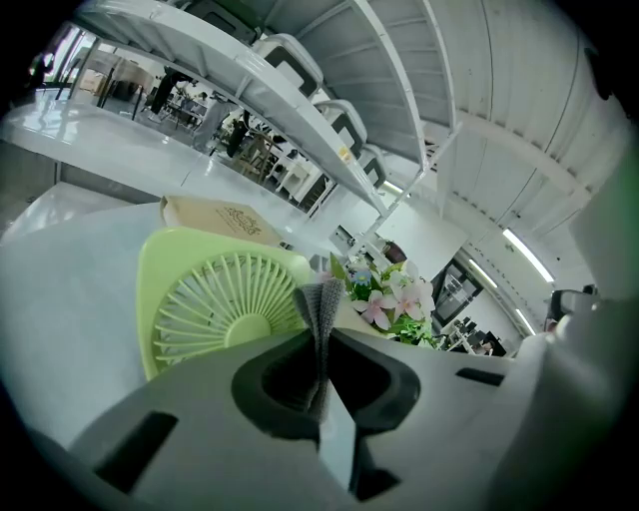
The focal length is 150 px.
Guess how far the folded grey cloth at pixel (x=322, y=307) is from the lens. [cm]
Its depth is about 9.7 cm.
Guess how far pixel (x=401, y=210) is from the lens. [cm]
Its depth is about 439.6 cm.
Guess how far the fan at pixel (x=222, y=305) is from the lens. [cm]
Its depth is about 8.1 cm.
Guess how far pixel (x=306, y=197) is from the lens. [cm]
Its depth is about 352.0 cm.
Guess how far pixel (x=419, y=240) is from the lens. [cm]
Its depth is about 403.0 cm.
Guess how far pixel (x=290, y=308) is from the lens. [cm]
Its depth is about 12.9 cm.
